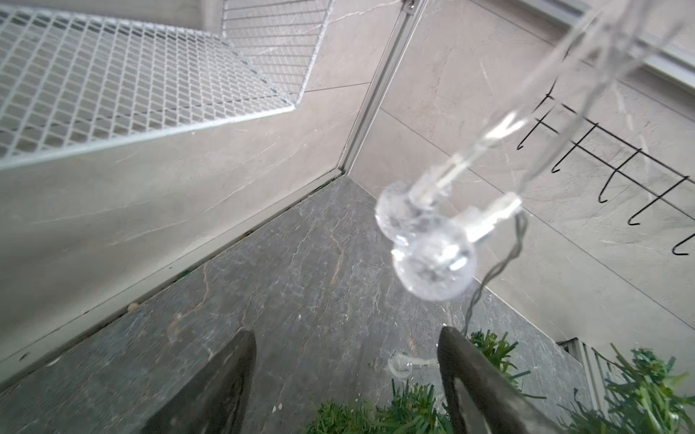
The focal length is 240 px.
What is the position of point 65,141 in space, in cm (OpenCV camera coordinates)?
(-11.7, -2.9, 9.9)

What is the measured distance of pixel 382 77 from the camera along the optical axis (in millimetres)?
565

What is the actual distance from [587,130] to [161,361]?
74.2 cm

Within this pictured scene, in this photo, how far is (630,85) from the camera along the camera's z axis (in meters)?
0.393

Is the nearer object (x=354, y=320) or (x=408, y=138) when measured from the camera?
(x=354, y=320)

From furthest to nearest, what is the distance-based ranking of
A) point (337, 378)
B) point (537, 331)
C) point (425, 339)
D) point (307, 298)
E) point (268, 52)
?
point (537, 331) → point (425, 339) → point (307, 298) → point (337, 378) → point (268, 52)

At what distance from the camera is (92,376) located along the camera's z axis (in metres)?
0.262

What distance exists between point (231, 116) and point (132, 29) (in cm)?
9.9

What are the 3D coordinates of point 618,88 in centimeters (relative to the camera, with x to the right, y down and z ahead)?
(45.7, -20.4, 40.2)

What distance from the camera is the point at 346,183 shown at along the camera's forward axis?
661 millimetres

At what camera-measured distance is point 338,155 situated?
2.218 ft

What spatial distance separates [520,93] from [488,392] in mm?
568

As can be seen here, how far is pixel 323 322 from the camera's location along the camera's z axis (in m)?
0.394

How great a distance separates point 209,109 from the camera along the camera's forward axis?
0.153 m

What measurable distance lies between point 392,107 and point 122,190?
1.807 ft

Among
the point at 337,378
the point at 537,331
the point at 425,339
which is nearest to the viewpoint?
the point at 337,378

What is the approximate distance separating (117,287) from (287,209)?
282 mm

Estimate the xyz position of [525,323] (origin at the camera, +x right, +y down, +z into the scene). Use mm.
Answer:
(413, 231, 575)

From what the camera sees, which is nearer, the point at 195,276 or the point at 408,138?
the point at 195,276

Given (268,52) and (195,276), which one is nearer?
(268,52)

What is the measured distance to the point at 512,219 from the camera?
1.897ft

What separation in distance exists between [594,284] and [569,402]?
0.238 m

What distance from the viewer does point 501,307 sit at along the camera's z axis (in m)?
0.581
